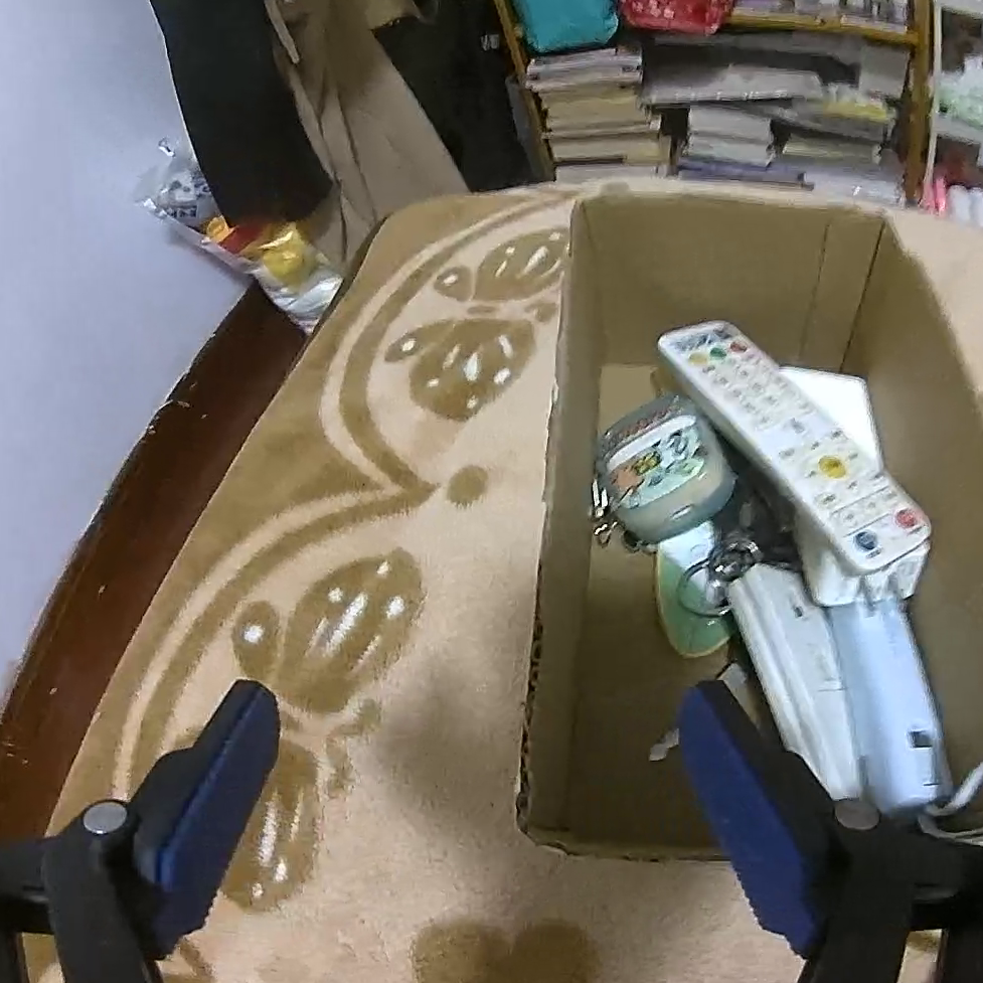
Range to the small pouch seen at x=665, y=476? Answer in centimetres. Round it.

24 centimetres.

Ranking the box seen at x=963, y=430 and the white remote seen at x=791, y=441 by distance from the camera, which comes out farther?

The white remote.

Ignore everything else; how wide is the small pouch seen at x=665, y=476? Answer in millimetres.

56 millimetres.

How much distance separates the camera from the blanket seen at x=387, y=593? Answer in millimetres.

311 millimetres.

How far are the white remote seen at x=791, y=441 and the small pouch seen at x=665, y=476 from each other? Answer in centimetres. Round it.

5 centimetres.

